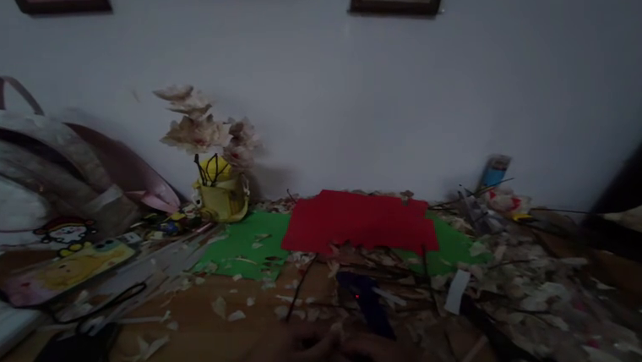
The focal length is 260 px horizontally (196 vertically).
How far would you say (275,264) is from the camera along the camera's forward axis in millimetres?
470

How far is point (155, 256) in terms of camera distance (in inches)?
18.74

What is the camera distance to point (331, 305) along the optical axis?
390mm

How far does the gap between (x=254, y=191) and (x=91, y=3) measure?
54.2 cm

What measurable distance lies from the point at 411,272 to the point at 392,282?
0.134ft

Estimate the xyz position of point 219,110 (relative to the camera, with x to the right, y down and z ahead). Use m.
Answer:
(-0.232, -0.212, 0.594)

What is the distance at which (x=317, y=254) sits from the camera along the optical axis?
0.494 m

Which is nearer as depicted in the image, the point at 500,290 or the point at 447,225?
the point at 500,290

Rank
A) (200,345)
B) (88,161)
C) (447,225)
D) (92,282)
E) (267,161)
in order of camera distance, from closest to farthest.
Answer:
1. (200,345)
2. (92,282)
3. (88,161)
4. (447,225)
5. (267,161)

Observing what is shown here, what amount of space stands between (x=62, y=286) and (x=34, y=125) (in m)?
0.339

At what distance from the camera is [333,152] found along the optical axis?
25.92 inches

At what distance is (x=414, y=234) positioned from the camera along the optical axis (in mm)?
531

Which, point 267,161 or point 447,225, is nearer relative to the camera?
point 447,225

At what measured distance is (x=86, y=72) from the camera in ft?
1.710

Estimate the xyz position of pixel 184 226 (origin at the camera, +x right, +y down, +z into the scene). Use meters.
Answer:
(-0.283, 0.125, 0.547)

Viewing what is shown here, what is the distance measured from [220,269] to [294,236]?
14.9 centimetres

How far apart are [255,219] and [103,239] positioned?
27.9cm

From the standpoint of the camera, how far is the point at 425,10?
460mm

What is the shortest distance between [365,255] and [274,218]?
0.223 m

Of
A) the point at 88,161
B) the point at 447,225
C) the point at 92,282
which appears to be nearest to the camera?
the point at 92,282

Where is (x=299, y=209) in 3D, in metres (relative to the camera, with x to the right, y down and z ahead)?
(-0.048, 0.082, 0.578)

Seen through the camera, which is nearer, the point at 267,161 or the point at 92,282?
the point at 92,282

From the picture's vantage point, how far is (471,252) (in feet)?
1.631
